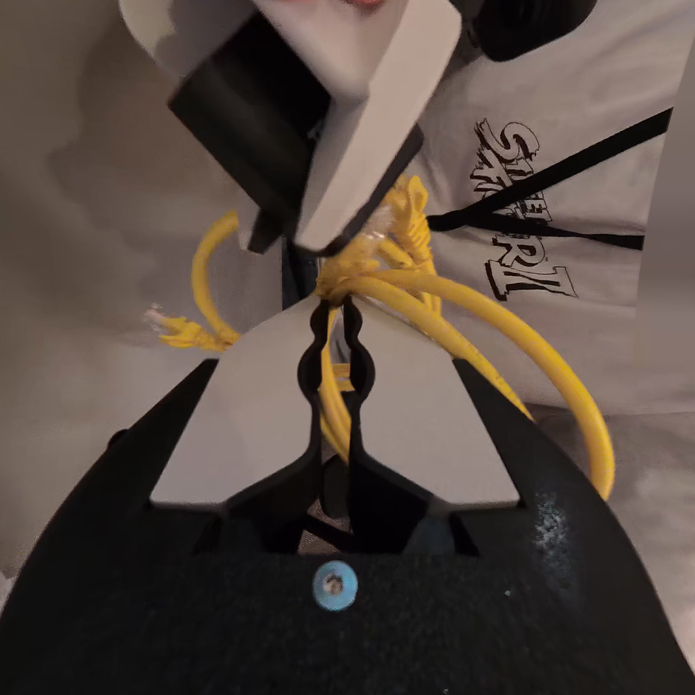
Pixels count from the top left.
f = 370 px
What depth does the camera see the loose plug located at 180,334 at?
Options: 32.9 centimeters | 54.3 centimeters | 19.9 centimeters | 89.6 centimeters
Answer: 19.9 centimeters
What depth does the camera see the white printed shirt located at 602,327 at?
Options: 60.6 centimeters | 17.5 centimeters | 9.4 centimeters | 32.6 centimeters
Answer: 32.6 centimeters
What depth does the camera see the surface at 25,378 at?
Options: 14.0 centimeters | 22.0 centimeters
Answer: 22.0 centimeters
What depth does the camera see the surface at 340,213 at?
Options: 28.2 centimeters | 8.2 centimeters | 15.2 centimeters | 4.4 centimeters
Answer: 8.2 centimeters
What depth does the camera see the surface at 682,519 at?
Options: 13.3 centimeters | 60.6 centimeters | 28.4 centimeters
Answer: 28.4 centimeters
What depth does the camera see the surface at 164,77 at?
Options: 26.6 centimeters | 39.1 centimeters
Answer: 26.6 centimeters
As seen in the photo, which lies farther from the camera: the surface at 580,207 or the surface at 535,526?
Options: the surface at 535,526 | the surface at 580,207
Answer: the surface at 580,207
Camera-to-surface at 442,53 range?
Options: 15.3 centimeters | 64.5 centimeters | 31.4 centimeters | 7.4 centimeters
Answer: 7.4 centimeters
